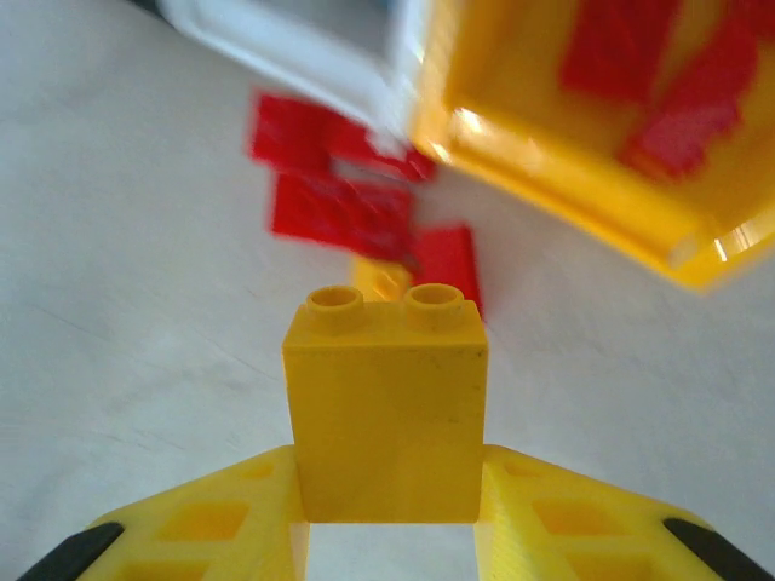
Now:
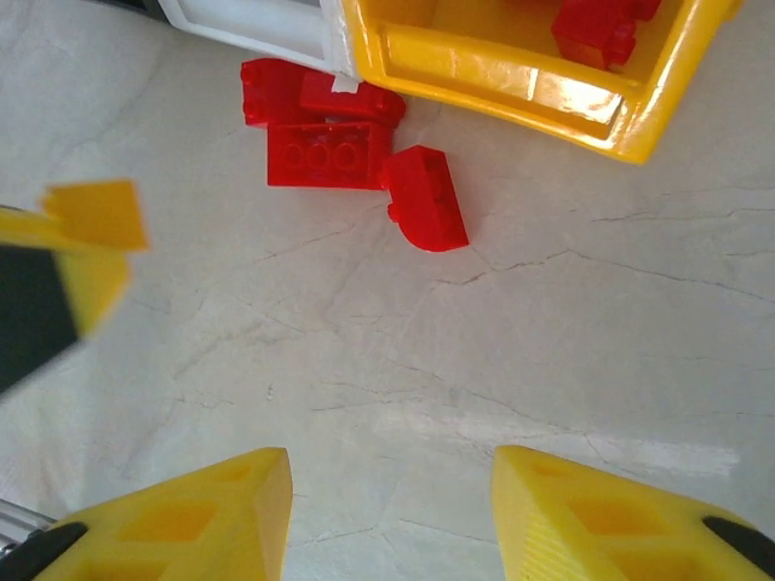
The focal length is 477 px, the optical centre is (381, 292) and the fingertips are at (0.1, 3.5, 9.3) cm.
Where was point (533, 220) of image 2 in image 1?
[554, 307]
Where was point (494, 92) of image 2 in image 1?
[561, 192]
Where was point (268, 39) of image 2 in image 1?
[298, 71]
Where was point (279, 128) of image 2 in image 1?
[290, 173]
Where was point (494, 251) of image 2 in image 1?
[509, 330]
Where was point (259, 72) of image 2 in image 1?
[282, 109]
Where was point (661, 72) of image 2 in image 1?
[747, 219]
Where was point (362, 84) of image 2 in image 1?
[408, 149]
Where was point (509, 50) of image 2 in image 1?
[587, 155]
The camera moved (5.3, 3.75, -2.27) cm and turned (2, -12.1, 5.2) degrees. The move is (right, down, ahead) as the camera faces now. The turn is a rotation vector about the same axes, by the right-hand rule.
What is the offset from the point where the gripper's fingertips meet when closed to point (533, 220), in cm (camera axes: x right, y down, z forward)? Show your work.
Match in image 1: (554, 307)
Lens distortion: small
Without the rotation = (554, 307) rotated by (-2, 12.1, -5.2) degrees = (681, 304)
Parallax in x = 681 - 533 = 148 px
Pixels from centre = 681 - 381 = 300 px
Depth = (focal length * move right - pixels from centre * move ahead) / parallax = (477 * 5.3 - 300 * (-2.27)) / 148 = (2528.1 - (-681)) / 148 = 3209.1 / 148 = 21.7 cm
Right of the camera = (x - centre x) * depth / focal length = (533 - 381) * 21.7 / 477 = 6.9 cm
Down from the camera = (y - centre y) * depth / focal length = (220 - 292) * 21.7 / 477 = -3.3 cm
From the fingertips = (right, down, depth) - fingertips = (6.9, -3.3, 21.7) - (0.1, 3.5, 9.3) = (6.8, -6.8, 12.4) cm
Would closing now pinch that exact spot? no
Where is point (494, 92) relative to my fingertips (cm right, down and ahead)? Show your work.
Match in image 1: (561, 192)
Lens distortion: small
Without the rotation = (561, 192) rotated by (-2, 12.1, -5.2) degrees = (675, 177)
Parallax in x = 675 - 494 = 181 px
Pixels from centre = 675 - 381 = 294 px
Depth = (focal length * move right - pixels from centre * move ahead) / parallax = (477 * 5.3 - 294 * (-2.27)) / 181 = (2528.1 - (-667.38)) / 181 = 3195.48 / 181 = 17.7 cm
Right of the camera = (x - centre x) * depth / focal length = (494 - 381) * 17.7 / 477 = 4.2 cm
Down from the camera = (y - centre y) * depth / focal length = (92 - 292) * 17.7 / 477 = -7.4 cm
From the fingertips = (right, down, depth) - fingertips = (4.2, -7.4, 17.7) - (0.1, 3.5, 9.3) = (4.1, -10.9, 8.4) cm
Would closing now pinch that exact spot? no
